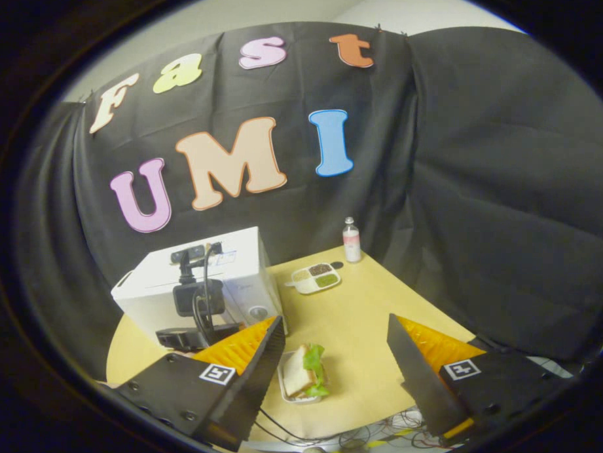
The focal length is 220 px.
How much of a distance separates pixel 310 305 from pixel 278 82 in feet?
2.876

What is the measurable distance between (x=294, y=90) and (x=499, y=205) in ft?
2.907

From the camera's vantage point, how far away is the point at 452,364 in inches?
2.04

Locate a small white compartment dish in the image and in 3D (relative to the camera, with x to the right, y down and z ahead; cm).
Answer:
(314, 277), at (4.3, 20.5, 71.3)

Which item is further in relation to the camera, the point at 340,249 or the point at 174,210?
the point at 340,249

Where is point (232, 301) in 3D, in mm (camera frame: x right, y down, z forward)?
(-155, 182, 408)

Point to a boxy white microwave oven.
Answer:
[229, 272]

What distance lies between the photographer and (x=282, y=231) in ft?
2.712

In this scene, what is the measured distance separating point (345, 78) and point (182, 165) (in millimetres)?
723

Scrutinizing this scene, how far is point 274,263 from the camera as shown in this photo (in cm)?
87.1

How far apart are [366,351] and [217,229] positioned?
681 mm

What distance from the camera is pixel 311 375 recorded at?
268 mm

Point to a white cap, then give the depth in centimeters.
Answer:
[349, 221], 73.4 centimeters

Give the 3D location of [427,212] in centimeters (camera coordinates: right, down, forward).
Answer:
(56.7, -8.0, 81.8)

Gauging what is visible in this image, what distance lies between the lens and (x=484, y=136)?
0.440m

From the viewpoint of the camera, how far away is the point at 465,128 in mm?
500

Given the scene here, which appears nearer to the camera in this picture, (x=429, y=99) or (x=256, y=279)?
(x=256, y=279)

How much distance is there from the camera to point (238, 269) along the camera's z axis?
1.369 ft

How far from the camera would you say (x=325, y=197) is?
0.818 metres

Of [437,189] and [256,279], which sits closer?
[256,279]

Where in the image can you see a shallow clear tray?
(297, 400)
